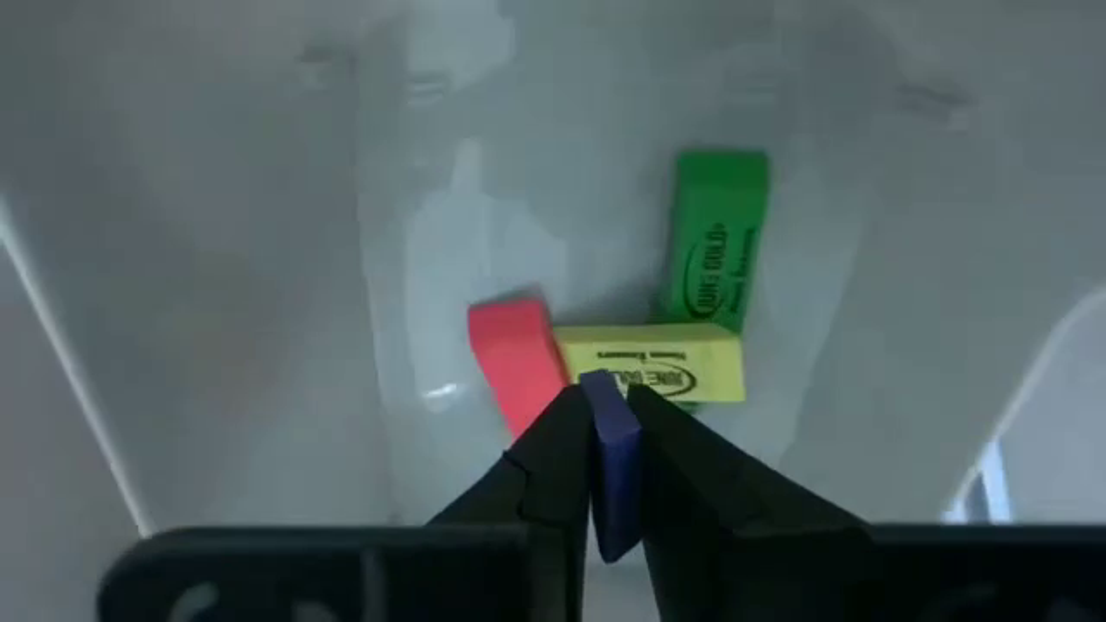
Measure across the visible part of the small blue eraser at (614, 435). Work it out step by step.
True span ≈ 3.1 cm
Edges: (608, 373), (626, 551)
Span in pixels = sqrt((626 - 608)^2 + (551 - 373)^2) = 179 px
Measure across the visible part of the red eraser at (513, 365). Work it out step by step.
True span ≈ 2.2 cm
Edges: (484, 374), (558, 352)
Span in pixels = sqrt((558 - 484)^2 + (374 - 352)^2) = 77 px
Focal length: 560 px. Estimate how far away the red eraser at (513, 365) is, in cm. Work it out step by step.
Depth = focal length * true span / span in pixels = 560 * 2.2 / 77 = 16.0 cm
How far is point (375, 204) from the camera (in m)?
0.141
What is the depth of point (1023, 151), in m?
0.136
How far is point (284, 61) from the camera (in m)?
0.124
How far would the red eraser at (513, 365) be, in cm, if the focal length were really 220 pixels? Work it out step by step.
Depth = focal length * true span / span in pixels = 220 * 2.2 / 77 = 6.3 cm
